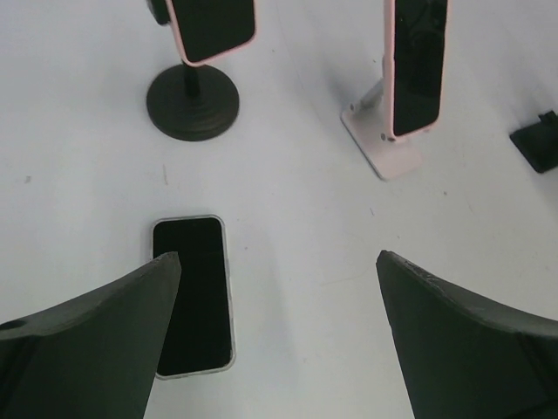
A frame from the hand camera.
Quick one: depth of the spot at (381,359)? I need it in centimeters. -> Somewhere near 33.7 centimeters.
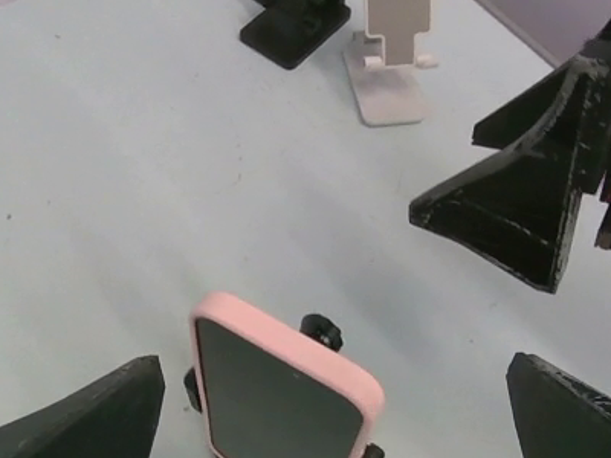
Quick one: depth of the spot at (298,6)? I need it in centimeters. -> Somewhere near 61.0 centimeters.
